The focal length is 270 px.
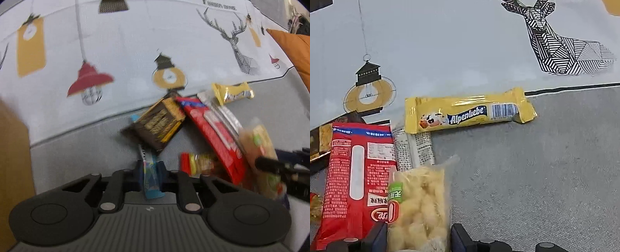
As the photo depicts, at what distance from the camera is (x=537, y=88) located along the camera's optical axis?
0.293m

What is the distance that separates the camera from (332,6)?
0.319 metres

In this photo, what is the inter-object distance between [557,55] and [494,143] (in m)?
0.162

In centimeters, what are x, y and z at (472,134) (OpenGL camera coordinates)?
(0.7, -0.8, -25.1)

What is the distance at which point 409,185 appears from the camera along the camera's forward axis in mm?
143

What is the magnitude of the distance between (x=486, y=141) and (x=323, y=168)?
0.155m

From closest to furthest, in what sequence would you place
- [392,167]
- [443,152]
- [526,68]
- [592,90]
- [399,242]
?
[399,242], [392,167], [443,152], [592,90], [526,68]

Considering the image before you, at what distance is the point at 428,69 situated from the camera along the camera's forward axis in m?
0.311

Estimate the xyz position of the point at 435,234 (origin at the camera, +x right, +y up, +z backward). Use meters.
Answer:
(-0.013, -0.052, -0.122)

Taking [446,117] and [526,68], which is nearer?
[446,117]

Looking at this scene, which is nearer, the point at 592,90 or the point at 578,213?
the point at 578,213

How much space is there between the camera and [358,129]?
0.787 ft

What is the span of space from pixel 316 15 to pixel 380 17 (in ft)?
0.312

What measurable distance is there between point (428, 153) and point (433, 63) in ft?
0.415

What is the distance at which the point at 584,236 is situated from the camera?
16.6cm

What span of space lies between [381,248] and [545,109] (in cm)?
21.5

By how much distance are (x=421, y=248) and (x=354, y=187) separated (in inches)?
4.01

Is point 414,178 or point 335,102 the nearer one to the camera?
point 414,178

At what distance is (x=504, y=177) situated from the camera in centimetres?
21.2

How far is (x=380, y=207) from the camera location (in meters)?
0.184

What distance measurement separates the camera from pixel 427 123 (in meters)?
0.244

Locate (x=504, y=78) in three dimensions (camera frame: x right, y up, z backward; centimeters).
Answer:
(4.6, 5.5, -30.7)

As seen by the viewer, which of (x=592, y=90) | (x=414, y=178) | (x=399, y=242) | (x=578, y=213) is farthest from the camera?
(x=592, y=90)
